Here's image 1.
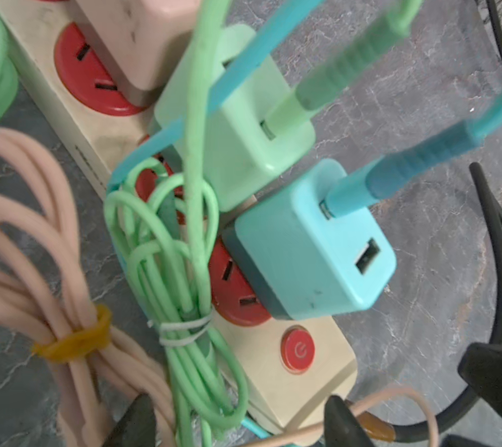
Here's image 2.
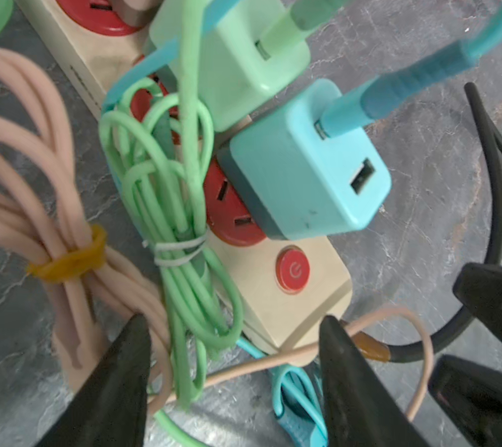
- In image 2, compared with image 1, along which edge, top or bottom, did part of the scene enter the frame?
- bottom
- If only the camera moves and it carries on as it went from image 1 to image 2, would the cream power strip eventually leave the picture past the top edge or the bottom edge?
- the top edge
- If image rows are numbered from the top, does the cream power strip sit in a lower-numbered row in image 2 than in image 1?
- yes
